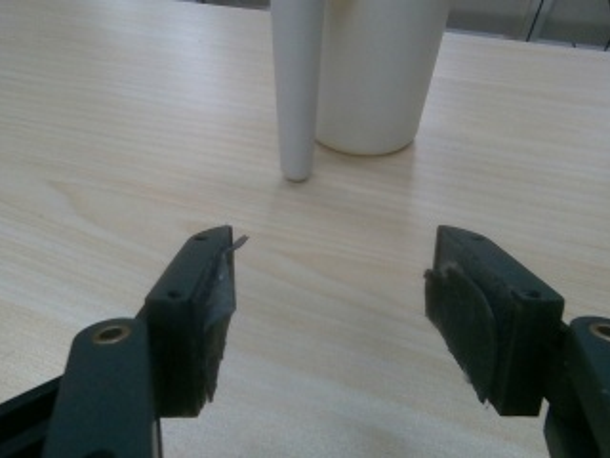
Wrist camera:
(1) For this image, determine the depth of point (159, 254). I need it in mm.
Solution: 184
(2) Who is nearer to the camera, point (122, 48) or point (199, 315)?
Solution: point (199, 315)
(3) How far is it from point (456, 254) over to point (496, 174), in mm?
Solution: 164
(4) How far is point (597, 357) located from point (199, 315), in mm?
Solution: 62
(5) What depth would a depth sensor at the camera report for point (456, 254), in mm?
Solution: 93
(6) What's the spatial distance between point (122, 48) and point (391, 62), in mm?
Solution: 269
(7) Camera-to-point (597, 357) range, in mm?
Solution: 61
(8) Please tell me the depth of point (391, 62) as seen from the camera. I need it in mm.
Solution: 202
